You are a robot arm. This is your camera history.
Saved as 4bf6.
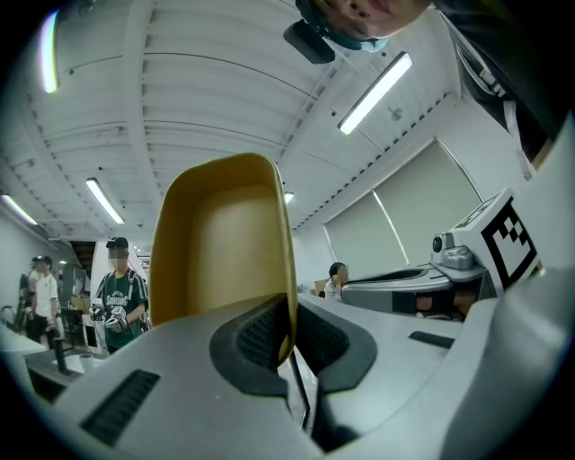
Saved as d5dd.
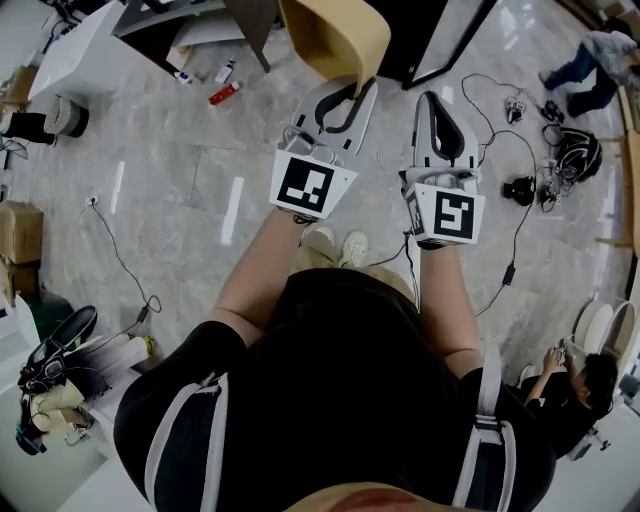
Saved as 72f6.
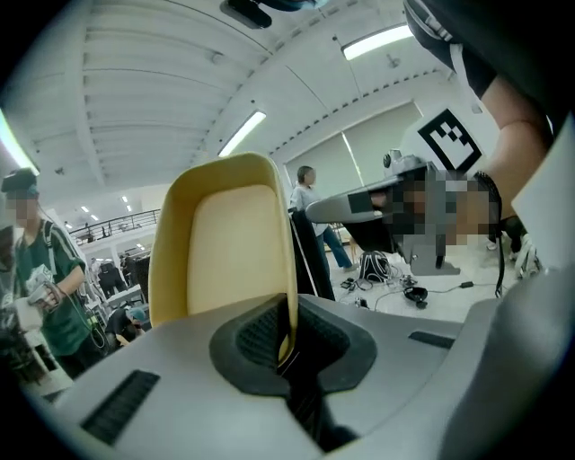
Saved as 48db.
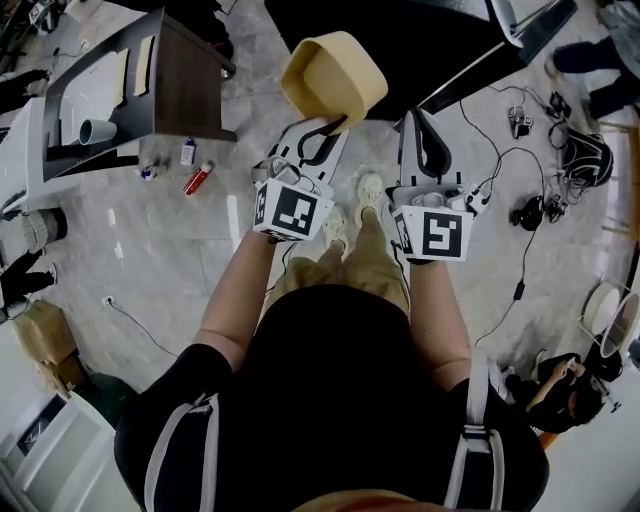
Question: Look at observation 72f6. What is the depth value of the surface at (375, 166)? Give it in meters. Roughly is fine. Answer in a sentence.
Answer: It's about 2.8 metres away.

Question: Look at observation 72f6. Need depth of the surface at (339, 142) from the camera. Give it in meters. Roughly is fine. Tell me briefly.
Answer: Roughly 3.0 metres.

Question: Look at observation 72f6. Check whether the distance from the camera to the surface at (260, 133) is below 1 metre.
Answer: No

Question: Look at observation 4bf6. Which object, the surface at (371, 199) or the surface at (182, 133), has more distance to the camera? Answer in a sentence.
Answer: The more distant is the surface at (371, 199).

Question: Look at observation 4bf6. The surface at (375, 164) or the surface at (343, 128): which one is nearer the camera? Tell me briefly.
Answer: The surface at (343, 128).

